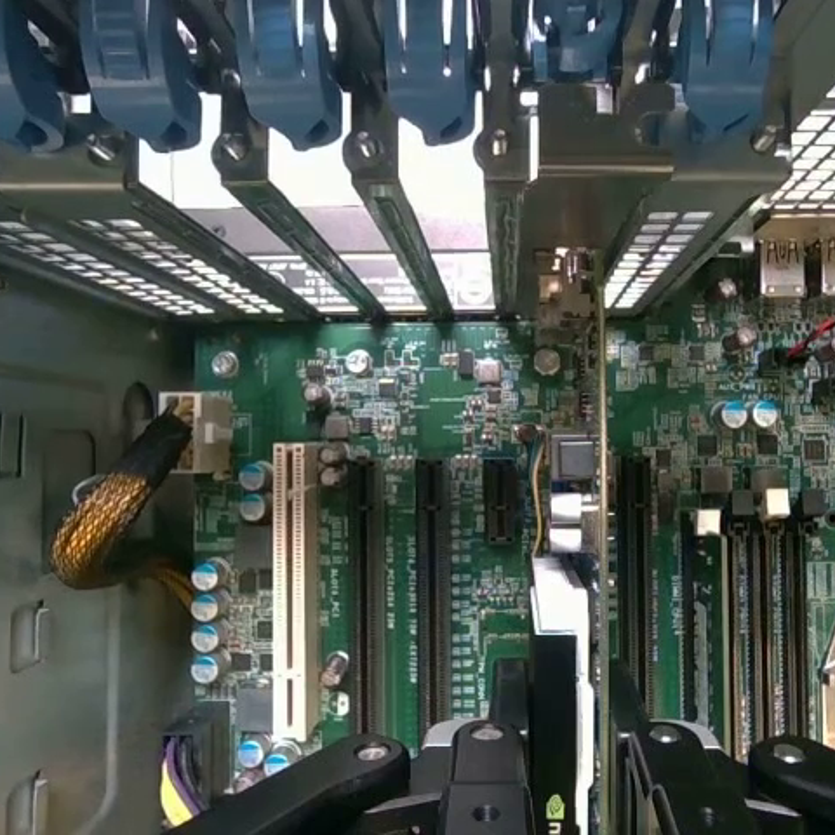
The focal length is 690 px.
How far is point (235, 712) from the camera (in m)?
0.206
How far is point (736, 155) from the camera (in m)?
0.104
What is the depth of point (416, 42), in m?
0.090
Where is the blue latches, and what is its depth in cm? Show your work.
Location: (284, 77)
Edge pixels: (243, 80), (333, 63)
Size in the image = sqrt((333 - 243)^2 + (80 - 63)^2) = 92 px
True size ≈ 1.2 cm
Distance from the camera = focal length * true size / size in the image = 690 * 1.2 / 92 = 9.0 cm
